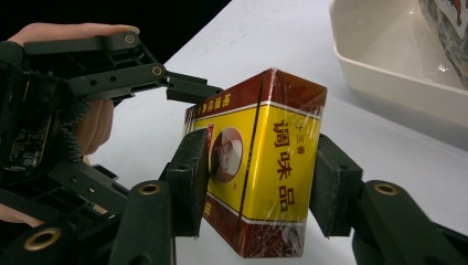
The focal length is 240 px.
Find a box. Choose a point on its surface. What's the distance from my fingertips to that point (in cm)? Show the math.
Where the fingertips would meet: pixel (252, 150), depth ≈ 11.2 cm
Box: pixel (261, 117), depth ≈ 8.5 cm
Forward = object depth - fingertip depth = 8.5 - 11.2 = -2.7 cm
Right of the fingertips ≈ 0.1 cm
Down from the fingertips ≈ -1.4 cm
Straight-line distance = √(forward² + right² + down²) = √((-2.7)² + 0.1² + (-1.4)²) = 3.0 cm
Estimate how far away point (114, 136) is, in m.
0.420
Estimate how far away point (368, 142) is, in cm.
21.7
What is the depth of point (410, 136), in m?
0.204
